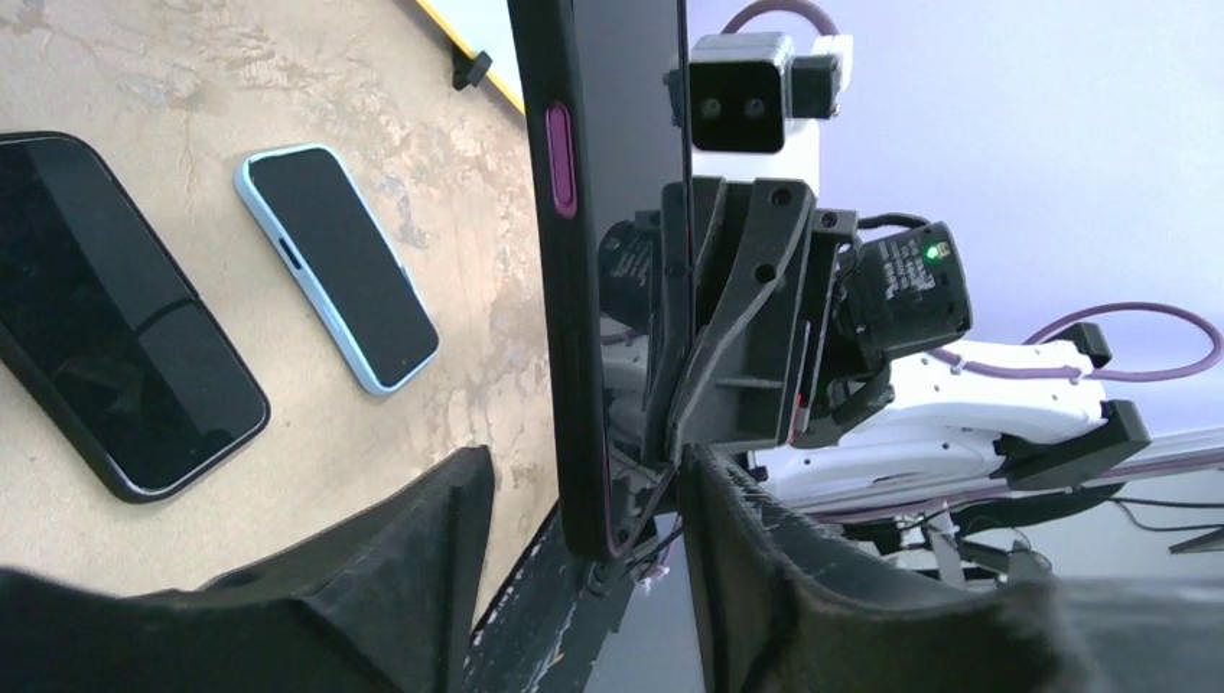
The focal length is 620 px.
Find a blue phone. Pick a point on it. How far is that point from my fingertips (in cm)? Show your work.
Where the fingertips would meet: pixel (588, 457), depth ≈ 14.8 cm
Blue phone: pixel (339, 266), depth ≈ 36.9 cm
Ahead = object depth - fingertip depth = 36.9 - 14.8 = 22.1 cm
Right of the fingertips ≈ -16.0 cm
Down from the fingertips ≈ -7.6 cm
Distance = √(ahead² + right² + down²) = √(22.1² + (-16.0)² + (-7.6)²) = 28.3 cm
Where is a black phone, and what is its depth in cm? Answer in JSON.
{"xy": [116, 309], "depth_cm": 25.7}
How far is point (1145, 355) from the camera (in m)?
0.688
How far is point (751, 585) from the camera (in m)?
0.074
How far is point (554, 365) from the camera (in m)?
0.129
